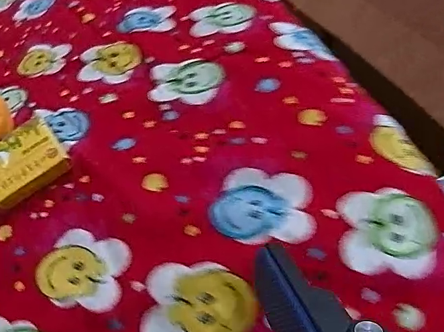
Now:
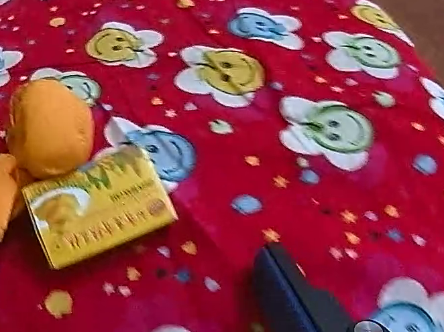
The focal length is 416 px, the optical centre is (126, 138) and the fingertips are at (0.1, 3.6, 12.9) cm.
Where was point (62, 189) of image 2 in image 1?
out of view
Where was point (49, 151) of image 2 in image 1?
out of view
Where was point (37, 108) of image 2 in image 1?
out of view
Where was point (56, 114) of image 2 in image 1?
out of view
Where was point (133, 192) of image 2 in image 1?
[36, 146]
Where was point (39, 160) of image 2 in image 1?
out of view
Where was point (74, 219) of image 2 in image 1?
[2, 171]
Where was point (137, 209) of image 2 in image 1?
[40, 156]
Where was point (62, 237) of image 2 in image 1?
out of view
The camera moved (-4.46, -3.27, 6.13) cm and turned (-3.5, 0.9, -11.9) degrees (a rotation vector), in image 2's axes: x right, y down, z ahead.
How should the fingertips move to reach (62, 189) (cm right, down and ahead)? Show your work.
Match in image 1: out of view, so can't triangulate
Depth ≈ 12.5 cm
Right of the camera = (x − centre x) × depth ÷ focal length = (62 − 126) × 12.5 ÷ 416 = -1.9 cm
Down from the camera = (y − centre y) × depth ÷ focal length = (189 − 138) × 12.5 ÷ 416 = 1.5 cm
Offset = (right, down, depth) − fingertips = (-1.9, 1.5, 12.5) − (0.1, 3.6, 12.9) = (-2.0, -2.1, -0.4) cm
Between the fingers? no
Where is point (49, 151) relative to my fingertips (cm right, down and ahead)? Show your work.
Match in image 1: out of view, so can't triangulate
Depth ≈ 12.4 cm
Right of the camera = (x − centre x) × depth ÷ focal length = (49 − 126) × 12.4 ÷ 416 = -2.3 cm
Down from the camera = (y − centre y) × depth ÷ focal length = (151 − 138) × 12.4 ÷ 416 = 0.4 cm
Offset = (right, down, depth) − fingertips = (-2.3, 0.4, 12.4) − (0.1, 3.6, 12.9) = (-2.4, -3.2, -0.5) cm
Between the fingers? no
